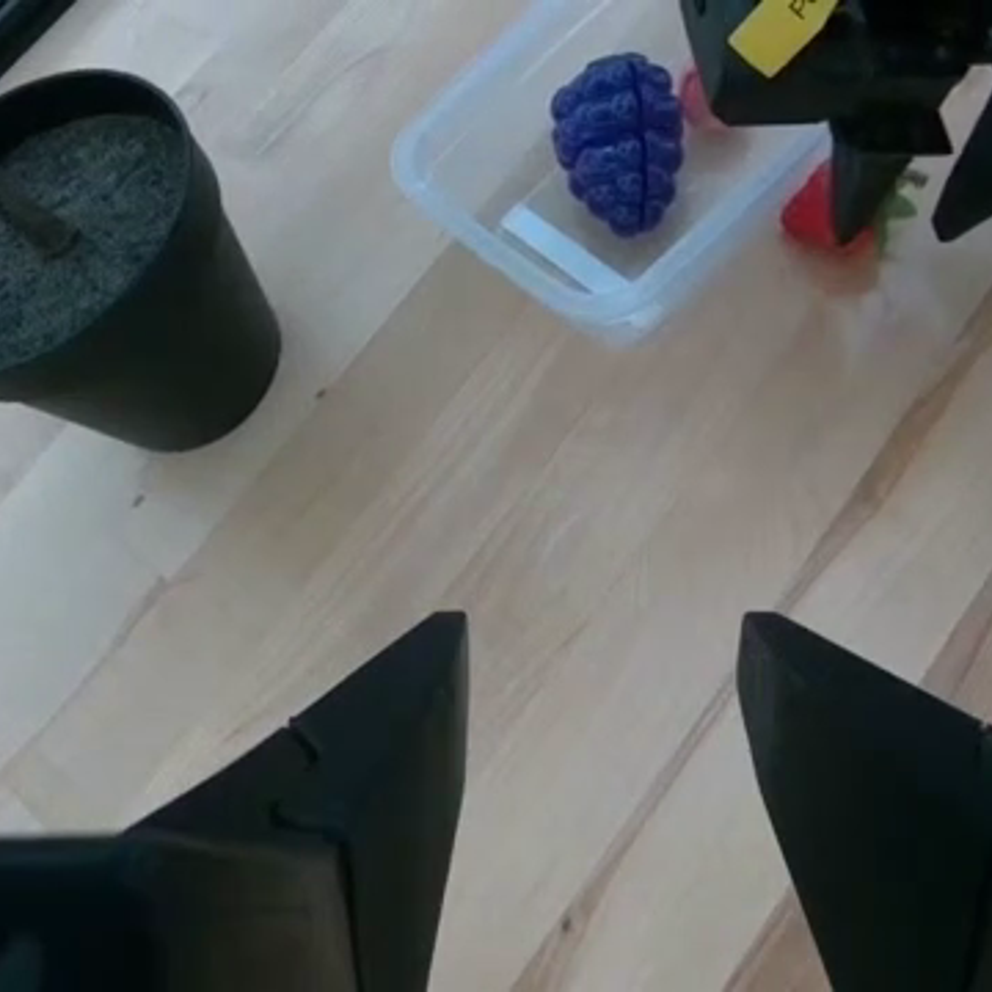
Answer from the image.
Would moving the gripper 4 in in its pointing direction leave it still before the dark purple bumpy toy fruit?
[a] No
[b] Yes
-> b
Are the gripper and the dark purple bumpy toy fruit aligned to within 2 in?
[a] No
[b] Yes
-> a
